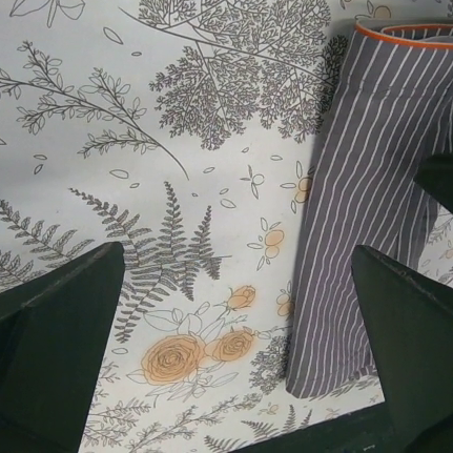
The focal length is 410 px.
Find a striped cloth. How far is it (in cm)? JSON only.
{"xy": [411, 75], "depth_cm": 18.9}
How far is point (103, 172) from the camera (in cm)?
18.6
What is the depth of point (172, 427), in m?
0.284
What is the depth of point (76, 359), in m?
0.109
